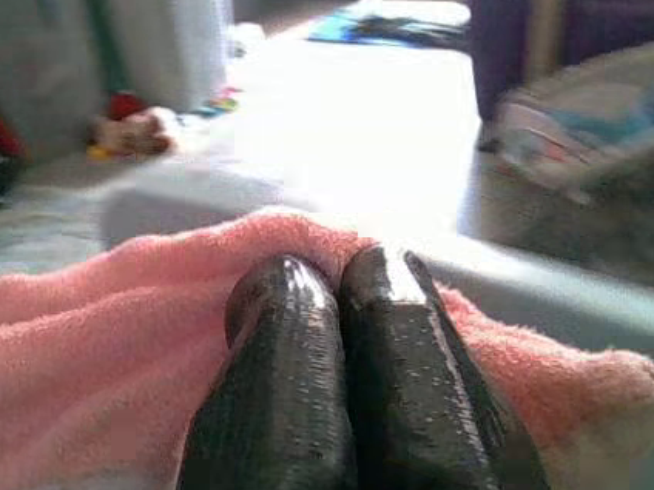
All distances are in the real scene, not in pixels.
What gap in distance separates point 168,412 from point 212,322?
16 mm

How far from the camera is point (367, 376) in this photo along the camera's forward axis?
67 mm

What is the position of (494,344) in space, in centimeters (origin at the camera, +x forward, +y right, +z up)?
(9.3, 2.4, -1.5)

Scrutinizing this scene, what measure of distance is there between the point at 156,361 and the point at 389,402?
55 mm

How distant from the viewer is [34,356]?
0.104 metres

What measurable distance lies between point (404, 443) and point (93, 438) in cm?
6.2

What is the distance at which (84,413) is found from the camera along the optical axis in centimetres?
10.0

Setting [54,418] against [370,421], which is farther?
[54,418]

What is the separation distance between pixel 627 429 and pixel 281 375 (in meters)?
0.046

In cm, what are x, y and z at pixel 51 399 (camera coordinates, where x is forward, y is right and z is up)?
(10.1, -4.6, -2.6)

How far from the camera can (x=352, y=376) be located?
2.71 inches

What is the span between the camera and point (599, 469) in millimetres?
82

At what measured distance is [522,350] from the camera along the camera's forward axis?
0.295ft

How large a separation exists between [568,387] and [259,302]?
0.041m

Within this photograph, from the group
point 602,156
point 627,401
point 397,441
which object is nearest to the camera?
point 397,441

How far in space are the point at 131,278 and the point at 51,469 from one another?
0.035 m

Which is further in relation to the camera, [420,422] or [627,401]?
[627,401]

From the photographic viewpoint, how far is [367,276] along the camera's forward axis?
0.087m

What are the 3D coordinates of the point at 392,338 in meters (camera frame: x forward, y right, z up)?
(0.070, 0.007, -0.010)

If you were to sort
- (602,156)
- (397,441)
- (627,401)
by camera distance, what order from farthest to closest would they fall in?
(602,156) > (627,401) > (397,441)

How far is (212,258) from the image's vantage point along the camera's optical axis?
0.357ft

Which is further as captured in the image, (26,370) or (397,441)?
(26,370)

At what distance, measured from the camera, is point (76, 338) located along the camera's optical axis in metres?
0.105
